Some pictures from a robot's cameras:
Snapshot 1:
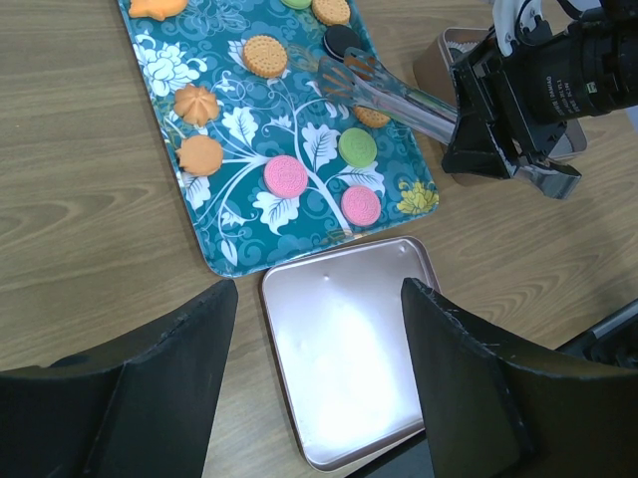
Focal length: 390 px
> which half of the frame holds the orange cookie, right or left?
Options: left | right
left
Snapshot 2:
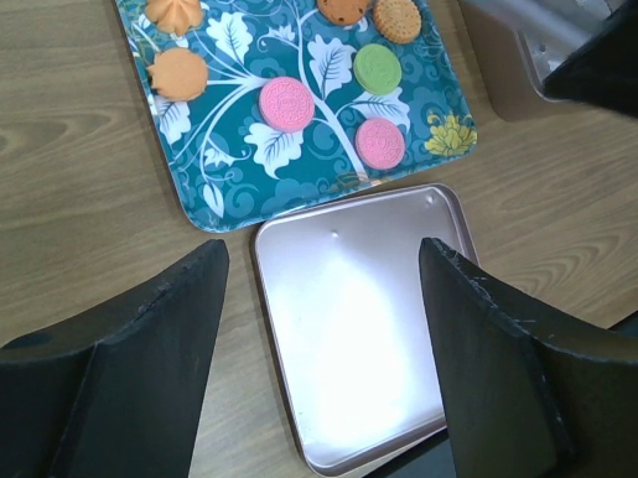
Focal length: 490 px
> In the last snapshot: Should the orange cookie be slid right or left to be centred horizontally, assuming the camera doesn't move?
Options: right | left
right
